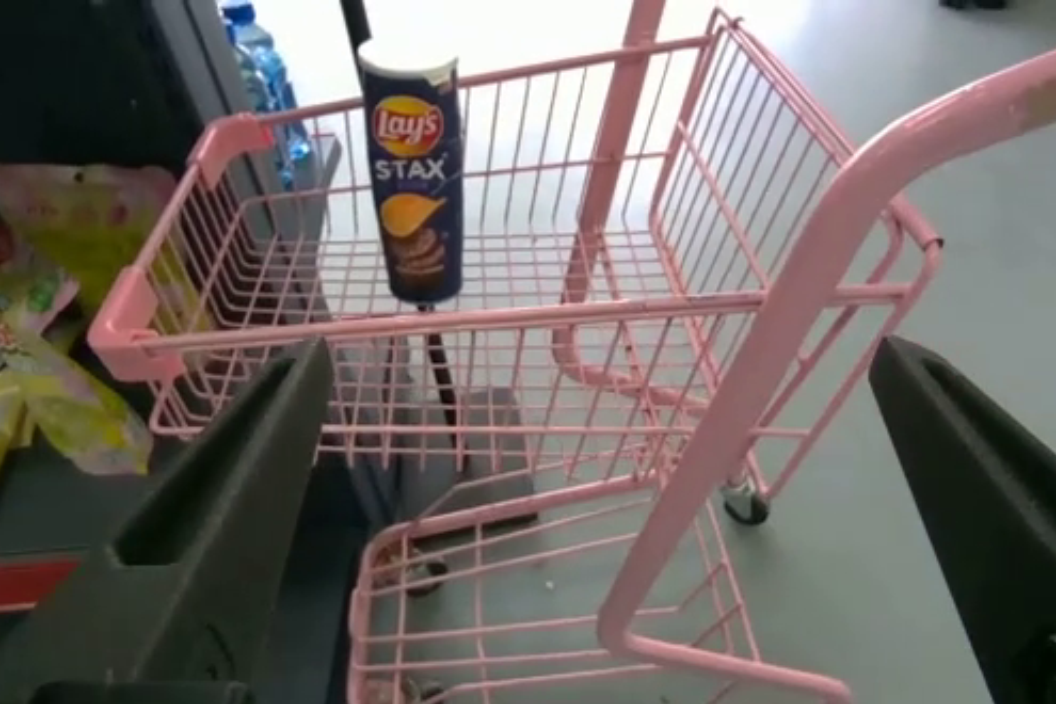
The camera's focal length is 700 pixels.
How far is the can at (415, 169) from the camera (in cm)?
52.7
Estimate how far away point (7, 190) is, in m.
0.574
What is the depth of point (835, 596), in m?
1.026
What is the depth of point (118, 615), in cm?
7.0
